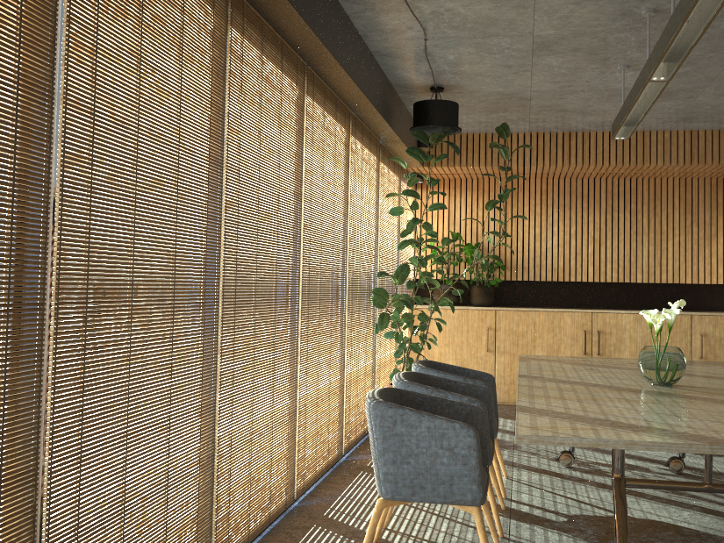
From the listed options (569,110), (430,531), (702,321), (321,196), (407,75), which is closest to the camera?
(430,531)

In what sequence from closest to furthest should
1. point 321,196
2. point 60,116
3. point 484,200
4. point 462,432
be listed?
point 60,116, point 462,432, point 321,196, point 484,200

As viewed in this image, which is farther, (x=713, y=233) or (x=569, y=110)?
(x=713, y=233)

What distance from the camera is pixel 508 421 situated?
8932mm

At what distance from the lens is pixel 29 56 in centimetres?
244

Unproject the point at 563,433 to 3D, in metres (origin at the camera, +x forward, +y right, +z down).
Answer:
(3.19, 0.83, 0.67)

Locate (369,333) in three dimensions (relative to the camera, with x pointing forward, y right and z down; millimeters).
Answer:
(7947, 83, 633)

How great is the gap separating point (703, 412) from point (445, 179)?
7507mm

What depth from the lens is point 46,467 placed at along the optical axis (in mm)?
2598

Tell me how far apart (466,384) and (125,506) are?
113 inches

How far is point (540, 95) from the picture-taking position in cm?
781

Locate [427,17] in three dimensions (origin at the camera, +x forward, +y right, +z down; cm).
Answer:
(563, 48, -186)

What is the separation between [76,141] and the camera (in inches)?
106

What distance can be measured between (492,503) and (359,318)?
113 inches

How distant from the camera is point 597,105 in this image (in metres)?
8.19

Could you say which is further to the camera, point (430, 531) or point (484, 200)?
point (484, 200)

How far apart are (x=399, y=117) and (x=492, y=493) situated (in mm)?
4400

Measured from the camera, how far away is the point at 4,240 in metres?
2.35

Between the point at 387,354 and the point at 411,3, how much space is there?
15.0ft

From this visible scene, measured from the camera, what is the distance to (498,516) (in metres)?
4.83

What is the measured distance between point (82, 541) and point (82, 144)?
1407 mm

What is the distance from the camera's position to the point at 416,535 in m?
4.80

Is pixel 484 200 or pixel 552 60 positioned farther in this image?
pixel 484 200
